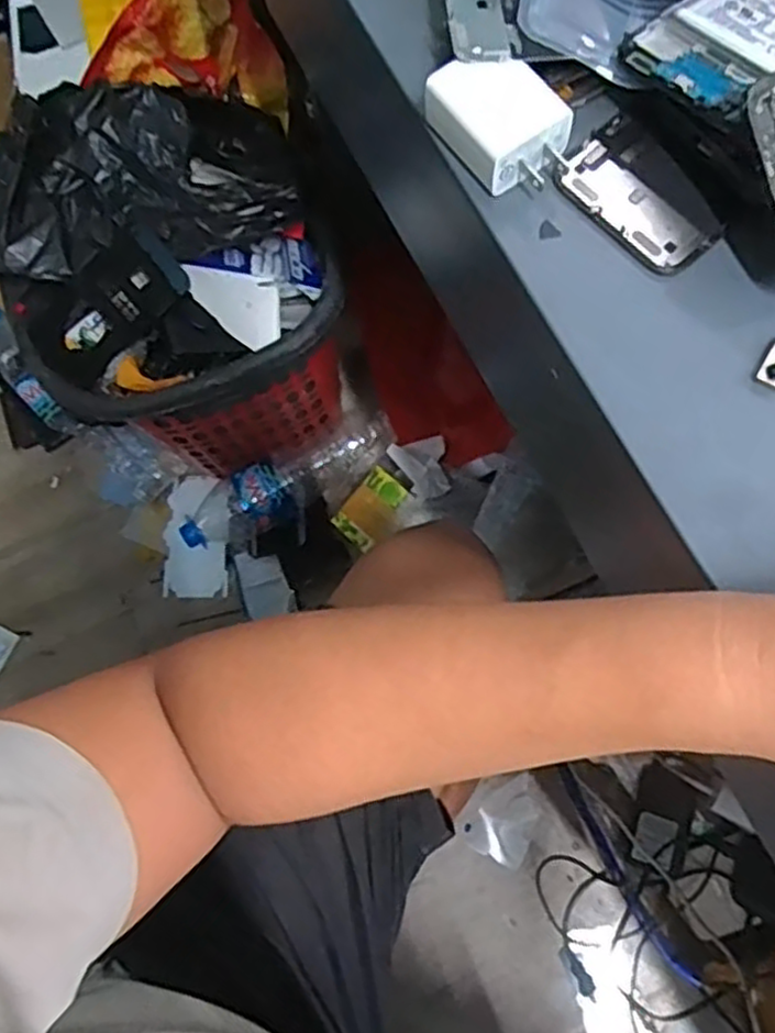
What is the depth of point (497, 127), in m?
0.307
